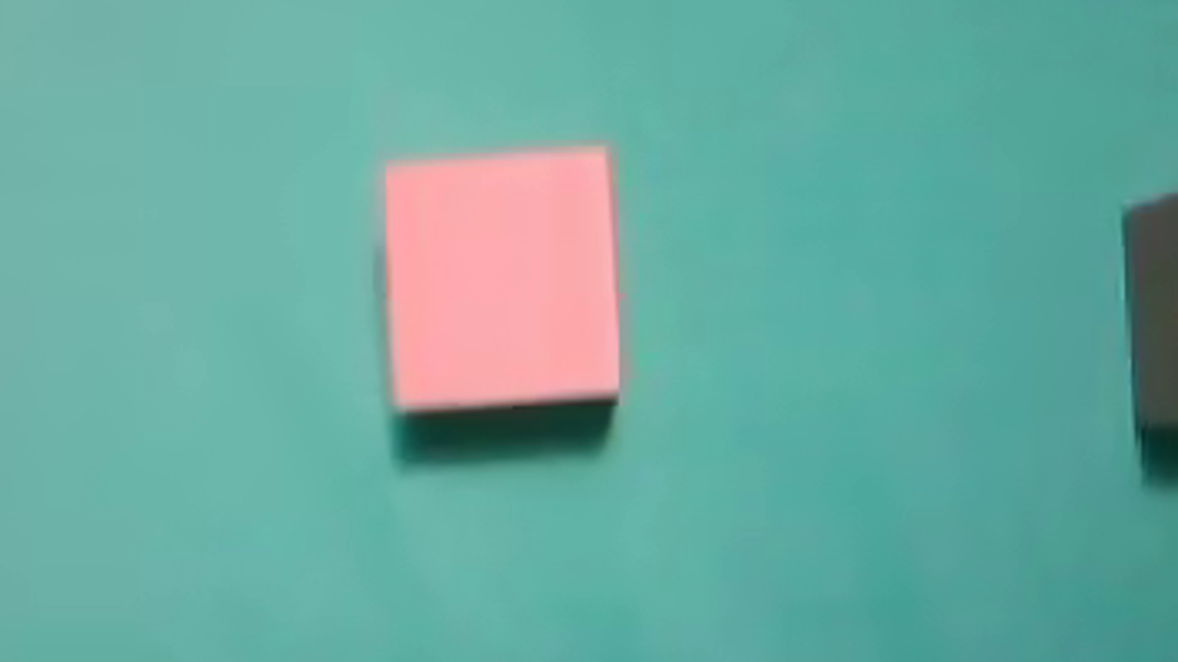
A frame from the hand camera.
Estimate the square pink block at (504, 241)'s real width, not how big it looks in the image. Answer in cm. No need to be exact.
3
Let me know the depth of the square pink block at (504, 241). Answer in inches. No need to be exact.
8
